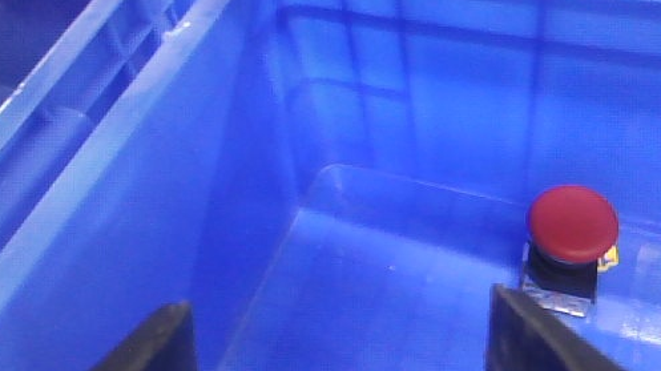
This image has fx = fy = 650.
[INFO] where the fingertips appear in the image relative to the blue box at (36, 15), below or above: Below
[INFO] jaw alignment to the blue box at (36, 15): Left by 18.0 centimetres, up by 1.7 centimetres
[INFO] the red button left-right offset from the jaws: Right by 10.3 centimetres
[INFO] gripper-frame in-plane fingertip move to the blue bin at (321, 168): Left by 0.6 centimetres, down by 7.0 centimetres
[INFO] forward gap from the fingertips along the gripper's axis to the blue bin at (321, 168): 27.5 centimetres
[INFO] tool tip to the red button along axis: 15.4 centimetres
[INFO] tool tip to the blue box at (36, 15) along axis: 31.4 centimetres
